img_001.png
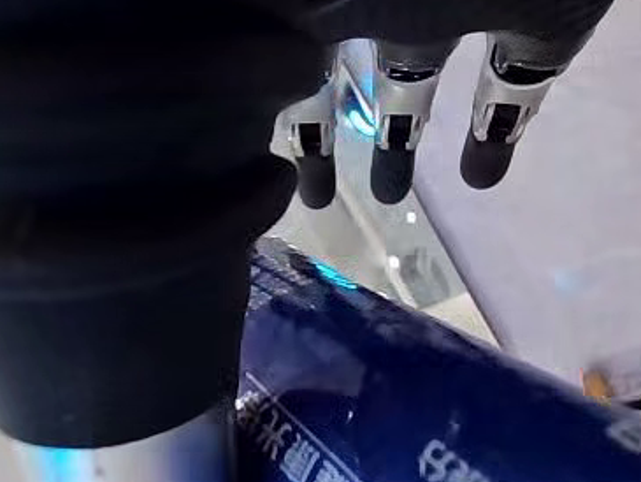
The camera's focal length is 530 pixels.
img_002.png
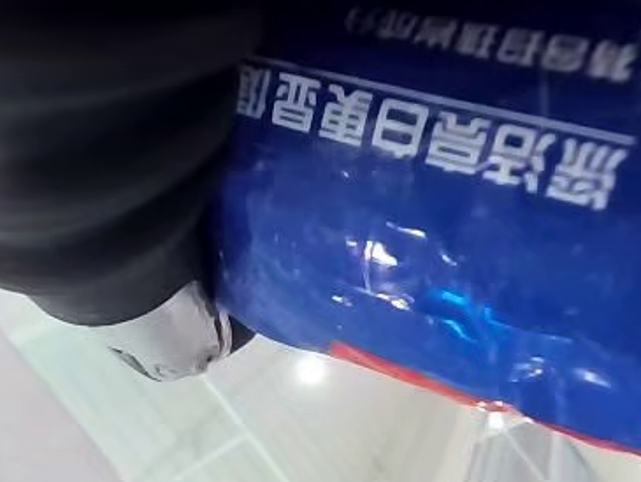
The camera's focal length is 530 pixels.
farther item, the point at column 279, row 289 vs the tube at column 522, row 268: the point at column 279, row 289
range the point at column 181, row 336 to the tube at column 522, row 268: 56 mm
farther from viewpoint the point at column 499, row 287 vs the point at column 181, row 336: the point at column 181, row 336
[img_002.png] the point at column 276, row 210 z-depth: 70 mm
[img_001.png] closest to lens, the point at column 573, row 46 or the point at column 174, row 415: the point at column 174, row 415
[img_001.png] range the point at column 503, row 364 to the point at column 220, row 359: 43 mm
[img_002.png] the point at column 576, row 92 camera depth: 52 mm
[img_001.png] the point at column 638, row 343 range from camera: 480 mm
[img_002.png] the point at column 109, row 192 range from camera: 57 mm
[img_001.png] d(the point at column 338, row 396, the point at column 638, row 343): 496 mm
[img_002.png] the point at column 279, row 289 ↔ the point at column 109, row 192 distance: 26 mm
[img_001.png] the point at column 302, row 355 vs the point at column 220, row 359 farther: the point at column 302, row 355
